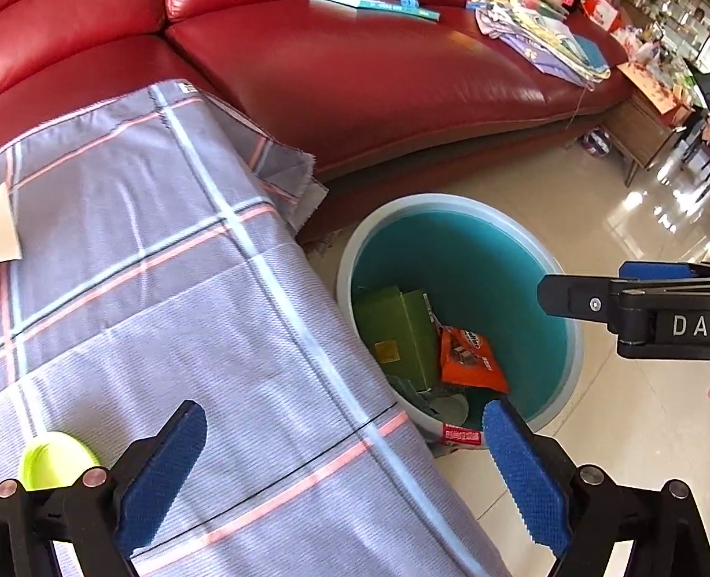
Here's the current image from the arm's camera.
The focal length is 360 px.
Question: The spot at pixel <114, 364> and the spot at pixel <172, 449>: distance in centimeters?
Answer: 10.8 centimetres

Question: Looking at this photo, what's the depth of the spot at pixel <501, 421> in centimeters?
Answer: 9.6 centimetres

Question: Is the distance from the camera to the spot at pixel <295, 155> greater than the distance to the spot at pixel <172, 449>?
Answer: yes

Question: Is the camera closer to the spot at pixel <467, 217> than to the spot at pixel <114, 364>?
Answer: no

